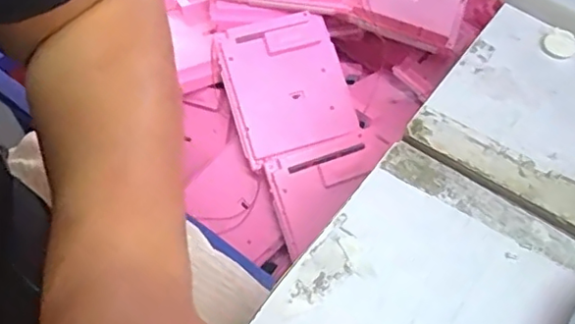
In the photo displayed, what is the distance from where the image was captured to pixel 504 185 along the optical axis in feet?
1.156

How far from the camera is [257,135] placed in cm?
64.8

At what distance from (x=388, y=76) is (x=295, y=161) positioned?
22.3 centimetres

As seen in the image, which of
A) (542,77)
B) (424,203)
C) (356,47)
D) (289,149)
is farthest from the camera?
(356,47)

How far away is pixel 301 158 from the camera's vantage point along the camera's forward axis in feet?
2.075

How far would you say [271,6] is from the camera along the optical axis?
674 mm

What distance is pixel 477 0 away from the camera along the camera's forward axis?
0.932m

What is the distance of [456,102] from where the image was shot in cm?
38.8

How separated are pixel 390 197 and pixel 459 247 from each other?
49mm

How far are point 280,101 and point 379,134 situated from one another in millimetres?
121

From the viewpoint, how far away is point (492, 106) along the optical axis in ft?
1.265

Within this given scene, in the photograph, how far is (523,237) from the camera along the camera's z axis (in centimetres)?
34.0

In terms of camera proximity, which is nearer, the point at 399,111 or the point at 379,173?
the point at 379,173

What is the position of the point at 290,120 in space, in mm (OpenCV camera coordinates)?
(4, -46, 652)

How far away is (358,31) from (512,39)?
0.352m

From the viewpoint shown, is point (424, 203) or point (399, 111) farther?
point (399, 111)

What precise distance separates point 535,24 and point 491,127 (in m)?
0.117

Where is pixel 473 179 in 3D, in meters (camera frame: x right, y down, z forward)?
(0.114, 0.010, 0.360)

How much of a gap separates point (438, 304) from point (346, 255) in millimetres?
55

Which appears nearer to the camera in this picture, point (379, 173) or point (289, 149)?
point (379, 173)

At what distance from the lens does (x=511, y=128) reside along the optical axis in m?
0.374

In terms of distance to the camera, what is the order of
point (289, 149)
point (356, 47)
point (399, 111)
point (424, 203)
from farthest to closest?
point (356, 47)
point (399, 111)
point (289, 149)
point (424, 203)

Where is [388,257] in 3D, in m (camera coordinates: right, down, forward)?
(0.056, 0.053, 0.331)
